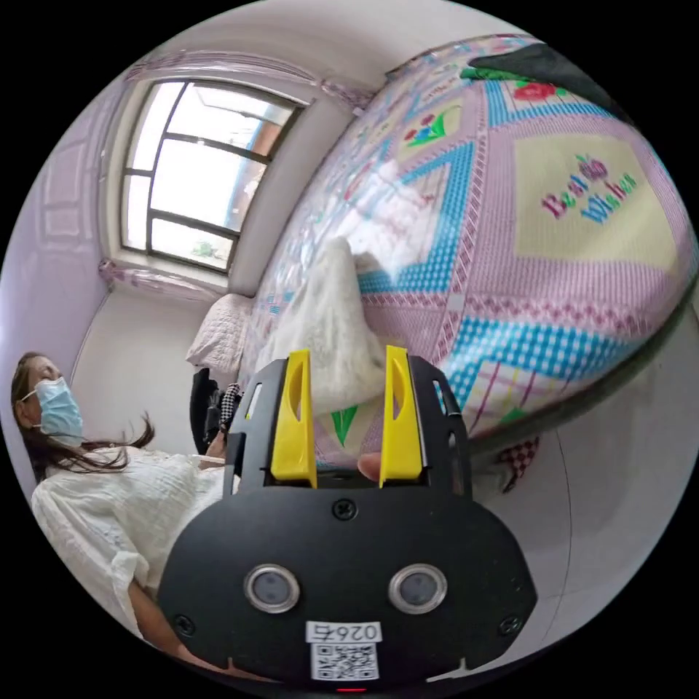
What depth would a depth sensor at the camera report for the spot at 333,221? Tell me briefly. Estimated at 60.7 cm.
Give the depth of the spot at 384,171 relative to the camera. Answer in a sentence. It's about 39.9 cm away.
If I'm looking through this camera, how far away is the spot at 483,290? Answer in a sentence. I'd say 18.5 cm.
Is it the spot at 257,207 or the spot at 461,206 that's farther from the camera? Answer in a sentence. The spot at 257,207 is further away.
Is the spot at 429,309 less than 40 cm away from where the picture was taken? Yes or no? yes
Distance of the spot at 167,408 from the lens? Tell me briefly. Somewhere near 179.4 cm.
